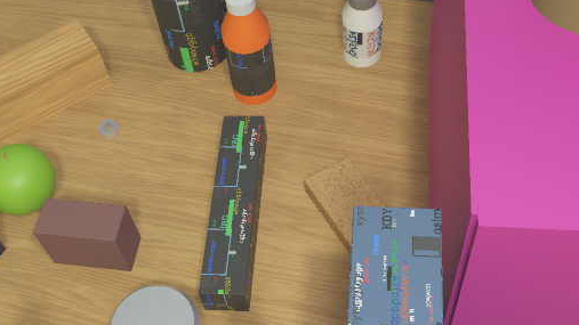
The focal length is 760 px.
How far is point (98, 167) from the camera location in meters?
0.831

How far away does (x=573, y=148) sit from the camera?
0.449 m

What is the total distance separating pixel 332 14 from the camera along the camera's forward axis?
3.083 feet

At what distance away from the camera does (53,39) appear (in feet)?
2.841

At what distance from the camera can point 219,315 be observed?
2.352 ft

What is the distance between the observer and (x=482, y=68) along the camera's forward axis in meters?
0.490

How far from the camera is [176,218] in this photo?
30.88 inches

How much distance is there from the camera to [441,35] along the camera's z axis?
71.8 cm
